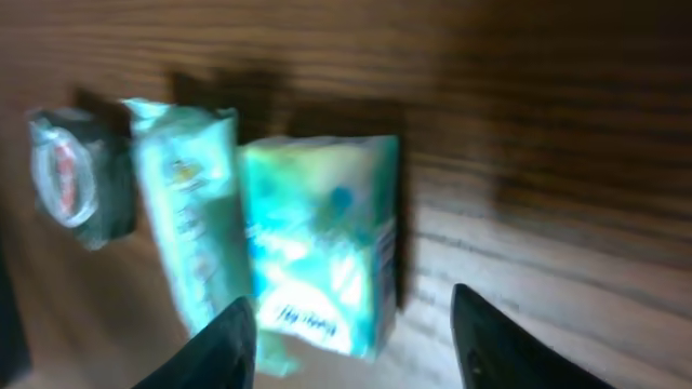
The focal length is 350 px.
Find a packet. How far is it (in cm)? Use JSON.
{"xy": [320, 179], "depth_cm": 10.8}
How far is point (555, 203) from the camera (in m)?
0.105
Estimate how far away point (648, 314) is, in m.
0.101
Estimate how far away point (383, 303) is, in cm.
12.2
